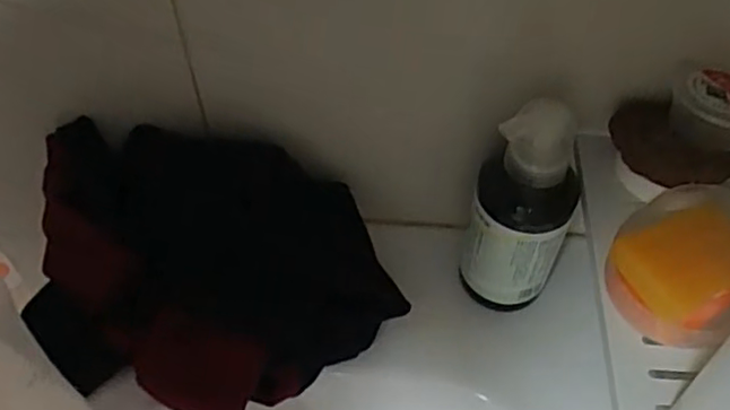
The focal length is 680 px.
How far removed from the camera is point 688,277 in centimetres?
37.9

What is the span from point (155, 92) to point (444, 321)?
0.274m

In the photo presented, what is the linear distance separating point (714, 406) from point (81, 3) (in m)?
0.437

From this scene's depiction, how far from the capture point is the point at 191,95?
0.493 m

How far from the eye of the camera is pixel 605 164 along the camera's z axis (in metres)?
0.515

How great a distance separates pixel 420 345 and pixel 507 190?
14.5 centimetres

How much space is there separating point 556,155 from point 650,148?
0.068 meters

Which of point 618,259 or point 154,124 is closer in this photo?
point 618,259

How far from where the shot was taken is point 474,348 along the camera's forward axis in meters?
0.526

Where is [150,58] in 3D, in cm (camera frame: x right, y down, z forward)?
(-14.0, -9.7, 47.7)

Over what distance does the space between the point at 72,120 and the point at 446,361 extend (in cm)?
32.8

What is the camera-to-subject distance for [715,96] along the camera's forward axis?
1.389 feet

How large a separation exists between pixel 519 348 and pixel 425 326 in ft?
0.251

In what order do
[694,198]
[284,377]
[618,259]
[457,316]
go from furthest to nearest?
[457,316] > [284,377] > [694,198] > [618,259]

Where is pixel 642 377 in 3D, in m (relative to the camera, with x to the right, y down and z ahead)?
(0.158, 0.099, 0.369)

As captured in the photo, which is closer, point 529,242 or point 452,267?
point 529,242

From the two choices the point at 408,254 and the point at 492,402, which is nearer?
the point at 492,402

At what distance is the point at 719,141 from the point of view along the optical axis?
0.415 meters

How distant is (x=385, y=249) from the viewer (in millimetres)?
586

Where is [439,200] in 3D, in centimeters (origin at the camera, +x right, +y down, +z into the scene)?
(6.4, -0.4, 58.3)

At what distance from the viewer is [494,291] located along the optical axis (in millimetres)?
518

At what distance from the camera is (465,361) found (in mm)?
519

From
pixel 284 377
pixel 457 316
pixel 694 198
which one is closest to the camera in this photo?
pixel 694 198
